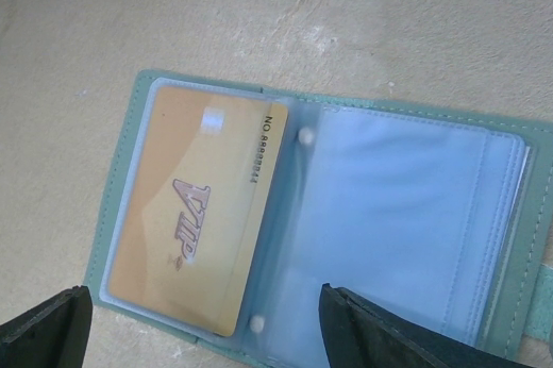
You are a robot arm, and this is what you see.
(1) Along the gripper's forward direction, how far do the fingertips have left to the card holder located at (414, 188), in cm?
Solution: 2.6 cm.
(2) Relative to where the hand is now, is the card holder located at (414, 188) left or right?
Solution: Right.
